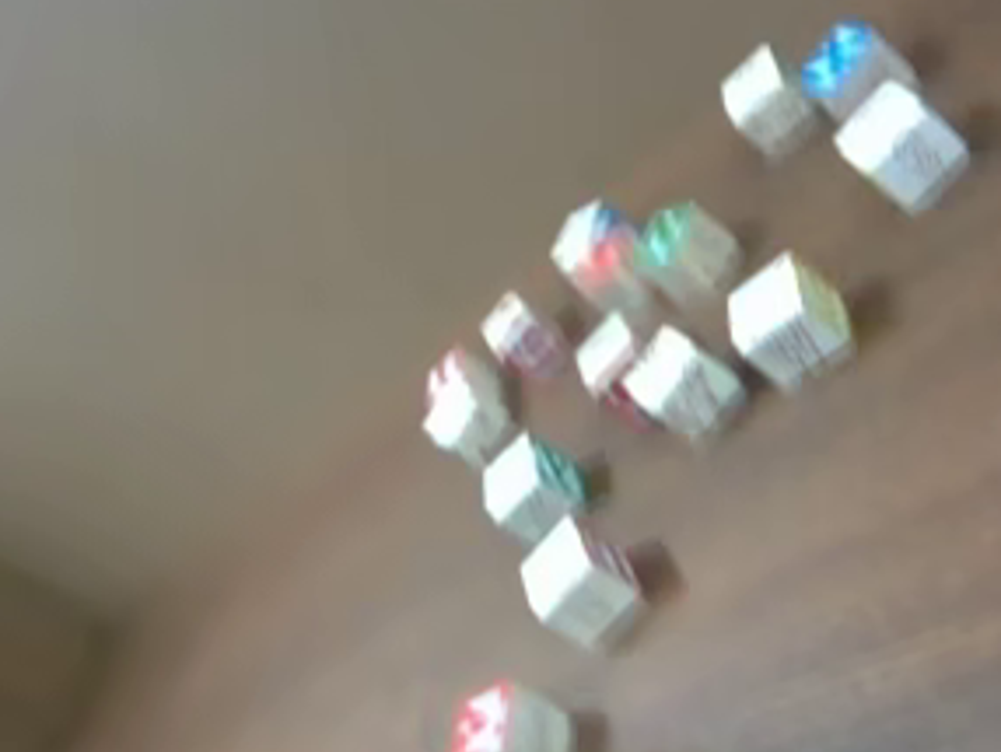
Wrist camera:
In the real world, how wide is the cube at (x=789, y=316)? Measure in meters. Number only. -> 0.039
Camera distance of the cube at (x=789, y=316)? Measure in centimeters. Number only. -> 39.2
